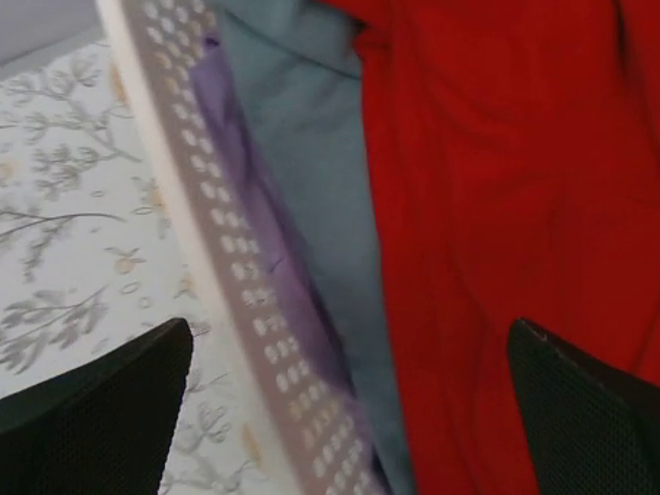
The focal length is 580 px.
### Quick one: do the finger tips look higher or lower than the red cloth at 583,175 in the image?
lower

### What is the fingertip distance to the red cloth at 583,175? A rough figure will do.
roughly 11 cm

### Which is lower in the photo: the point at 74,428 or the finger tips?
the point at 74,428

